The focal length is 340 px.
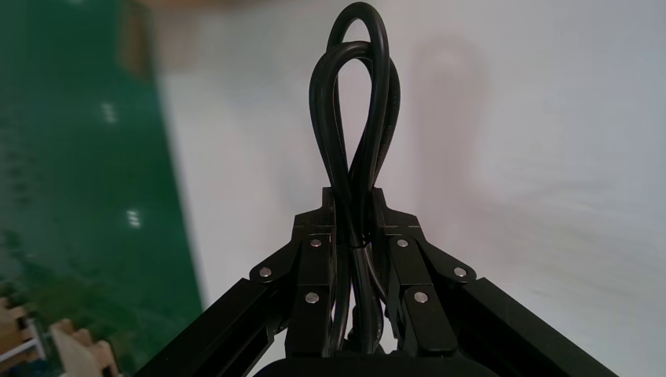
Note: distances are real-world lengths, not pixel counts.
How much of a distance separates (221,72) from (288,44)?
2.87 inches

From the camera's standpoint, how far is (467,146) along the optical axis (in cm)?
20.9

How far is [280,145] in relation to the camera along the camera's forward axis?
27.8 cm

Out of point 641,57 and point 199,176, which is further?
point 199,176

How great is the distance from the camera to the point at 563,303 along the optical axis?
20.7 centimetres

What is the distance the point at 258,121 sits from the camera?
0.282 m

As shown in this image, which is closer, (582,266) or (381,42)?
(381,42)

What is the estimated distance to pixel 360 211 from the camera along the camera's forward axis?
0.497ft

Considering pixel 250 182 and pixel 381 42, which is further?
pixel 250 182

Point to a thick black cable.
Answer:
(358, 102)

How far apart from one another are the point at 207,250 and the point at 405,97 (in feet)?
0.868

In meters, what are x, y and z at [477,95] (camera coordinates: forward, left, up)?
(0.198, -0.084, 0.057)

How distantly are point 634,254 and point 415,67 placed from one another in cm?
16.0

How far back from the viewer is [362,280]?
15.0 centimetres

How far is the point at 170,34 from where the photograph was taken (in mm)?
302

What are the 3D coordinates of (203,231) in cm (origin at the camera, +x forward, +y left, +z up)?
(36.2, 13.9, -4.1)

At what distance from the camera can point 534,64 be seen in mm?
180

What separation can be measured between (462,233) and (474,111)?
3.12 inches
